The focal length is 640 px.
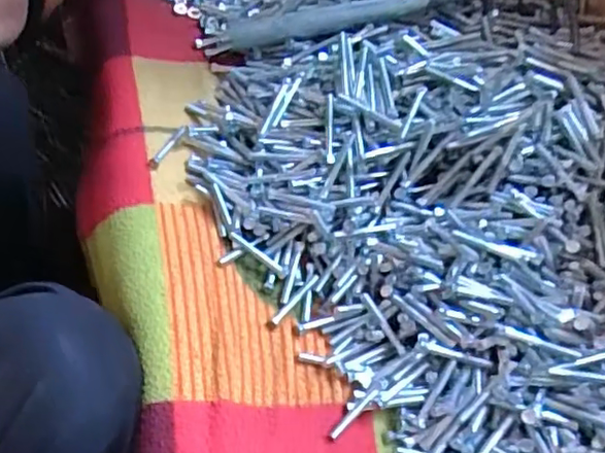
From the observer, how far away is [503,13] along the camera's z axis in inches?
26.97

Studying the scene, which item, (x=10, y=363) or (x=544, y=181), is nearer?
(x=10, y=363)

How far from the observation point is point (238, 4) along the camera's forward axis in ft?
2.32

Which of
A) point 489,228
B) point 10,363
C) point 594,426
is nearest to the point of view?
point 10,363

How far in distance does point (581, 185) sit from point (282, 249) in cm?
23.5

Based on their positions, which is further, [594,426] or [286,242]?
[286,242]

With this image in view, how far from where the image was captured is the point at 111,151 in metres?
0.56

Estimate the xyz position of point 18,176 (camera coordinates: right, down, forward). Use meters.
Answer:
(-0.298, -0.054, 0.635)

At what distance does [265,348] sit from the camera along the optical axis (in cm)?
48.7

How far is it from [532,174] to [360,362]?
7.93 inches

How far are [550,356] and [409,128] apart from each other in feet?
0.68

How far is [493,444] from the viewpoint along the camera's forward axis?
0.47 m

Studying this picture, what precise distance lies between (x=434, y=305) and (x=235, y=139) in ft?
0.75

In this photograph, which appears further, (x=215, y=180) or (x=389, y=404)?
(x=215, y=180)

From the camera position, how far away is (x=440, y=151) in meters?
0.56

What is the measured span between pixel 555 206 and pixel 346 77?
19.9 cm

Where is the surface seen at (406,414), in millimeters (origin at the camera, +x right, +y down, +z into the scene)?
(75, 141, 482)

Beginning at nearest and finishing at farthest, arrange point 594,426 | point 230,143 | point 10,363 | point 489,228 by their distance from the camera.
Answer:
point 10,363, point 594,426, point 489,228, point 230,143

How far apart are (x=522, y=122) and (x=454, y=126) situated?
1.92 inches

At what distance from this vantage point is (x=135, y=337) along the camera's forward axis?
0.46 metres

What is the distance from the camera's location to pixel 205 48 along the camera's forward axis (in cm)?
66.2

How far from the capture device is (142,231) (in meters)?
0.51

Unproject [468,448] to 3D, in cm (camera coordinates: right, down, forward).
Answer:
(11.4, 15.7, 46.0)
